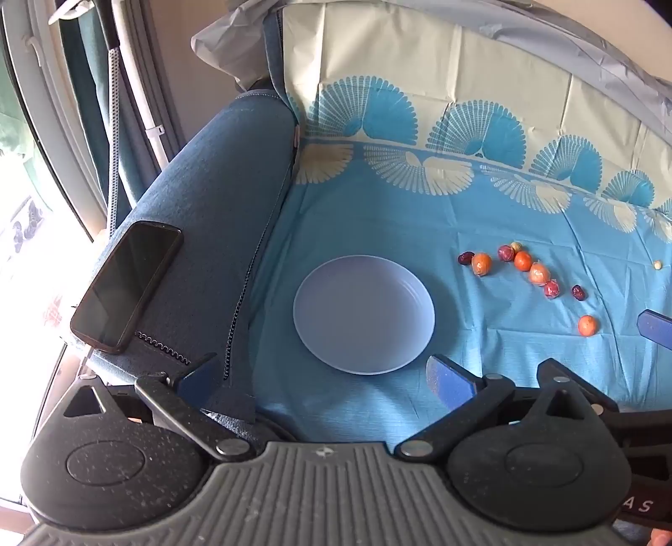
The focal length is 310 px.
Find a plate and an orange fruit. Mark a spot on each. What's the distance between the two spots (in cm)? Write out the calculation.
Plate: pixel (362, 311), depth ≈ 44.1 cm
Orange fruit: pixel (523, 260), depth ≈ 47.9 cm
Offset across the image ≈ 31.2 cm
Depth offset = 47.9 − 44.1 = 3.8 cm
Straight-line distance = √(offset across the image² + depth offset²) = √(31.2² + 3.8²) = 31.4 cm
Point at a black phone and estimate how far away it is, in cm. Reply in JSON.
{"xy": [106, 317], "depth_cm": 25.0}
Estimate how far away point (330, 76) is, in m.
0.58
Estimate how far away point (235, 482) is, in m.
0.05
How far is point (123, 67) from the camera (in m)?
0.50
